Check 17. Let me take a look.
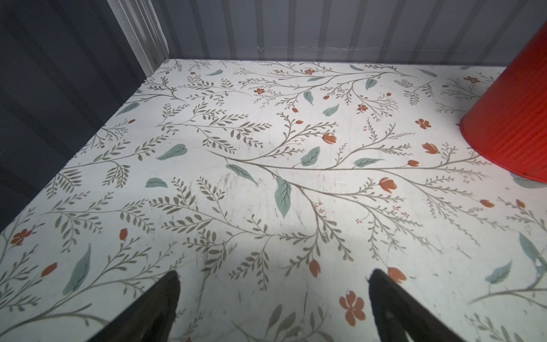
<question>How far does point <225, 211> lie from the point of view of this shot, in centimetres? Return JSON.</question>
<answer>{"result_cm": 17}</answer>
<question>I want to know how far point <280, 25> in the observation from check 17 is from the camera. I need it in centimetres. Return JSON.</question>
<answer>{"result_cm": 34}</answer>
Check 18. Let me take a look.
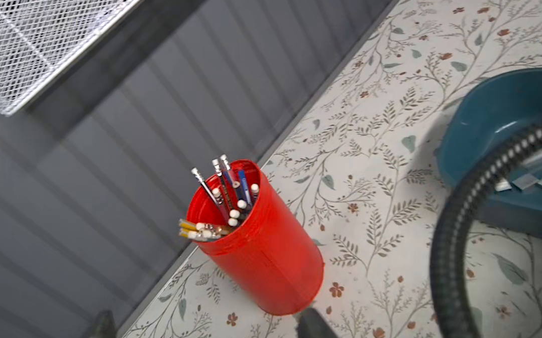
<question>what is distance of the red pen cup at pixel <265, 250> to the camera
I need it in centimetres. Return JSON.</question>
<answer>{"result_cm": 37}</answer>
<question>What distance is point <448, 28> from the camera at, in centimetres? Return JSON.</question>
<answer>{"result_cm": 63}</answer>
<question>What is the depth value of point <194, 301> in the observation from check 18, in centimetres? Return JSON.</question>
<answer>{"result_cm": 51}</answer>
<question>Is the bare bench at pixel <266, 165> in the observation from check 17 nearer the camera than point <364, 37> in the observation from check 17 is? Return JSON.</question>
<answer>{"result": true}</answer>
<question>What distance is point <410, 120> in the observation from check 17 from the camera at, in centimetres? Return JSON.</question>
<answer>{"result_cm": 23}</answer>
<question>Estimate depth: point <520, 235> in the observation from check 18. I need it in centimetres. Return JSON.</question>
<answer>{"result_cm": 39}</answer>
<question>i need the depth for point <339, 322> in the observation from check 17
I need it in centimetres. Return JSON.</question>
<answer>{"result_cm": 12}</answer>
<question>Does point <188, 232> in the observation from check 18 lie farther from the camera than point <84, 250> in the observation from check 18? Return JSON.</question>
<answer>{"result": false}</answer>
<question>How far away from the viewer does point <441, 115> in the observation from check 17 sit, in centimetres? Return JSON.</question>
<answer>{"result_cm": 24}</answer>
